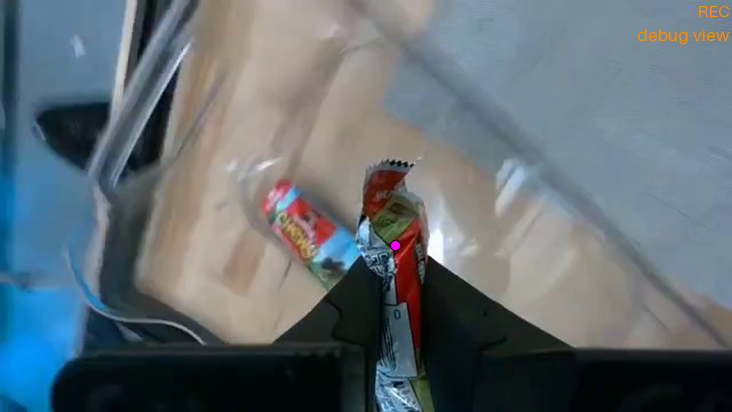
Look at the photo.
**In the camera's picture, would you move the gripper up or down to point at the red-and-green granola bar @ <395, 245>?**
Up

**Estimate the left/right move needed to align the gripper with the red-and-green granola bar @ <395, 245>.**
4 millimeters to the left

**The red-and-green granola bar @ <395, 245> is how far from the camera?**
Around 83 millimeters

